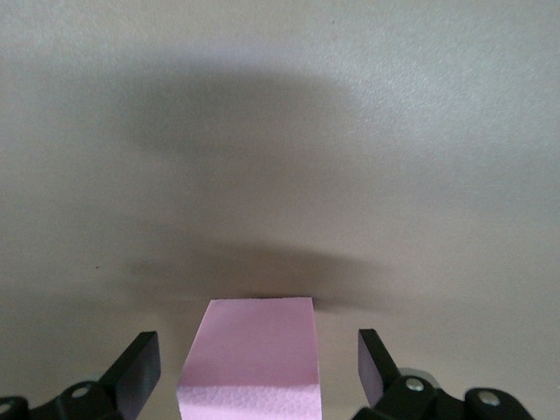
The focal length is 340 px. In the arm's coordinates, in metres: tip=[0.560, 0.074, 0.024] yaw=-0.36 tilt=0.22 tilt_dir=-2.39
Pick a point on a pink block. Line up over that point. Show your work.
Pink block: pixel (255, 359)
Going straight down, the gripper lands at: (259, 334)
Gap right in the image ~ 0.001 m
Gap up in the image ~ 0.005 m (as if seen from straight overhead; perspective puts the point's pixel below the landing spot)
Image right, in the arm's axes = (cos(yaw), sin(yaw)) = (cos(-0.36), sin(-0.36)) = (0.936, -0.352)
Image up, in the arm's axes = (-sin(yaw), cos(yaw)) = (0.352, 0.936)
Move = gap right * image right + gap up * image up = 0.001 * (0.936, -0.352) + 0.005 * (0.352, 0.936) = (0.003, 0.004) m
Target = tip + move = (0.560, 0.074) + (0.003, 0.004) = (0.563, 0.078) m
Distance to move = sqrt(0.003**2 + 0.004**2) = 0.005 m
Lined up before the move (within 0.02 m)? 0.005 < 0.02, so yes
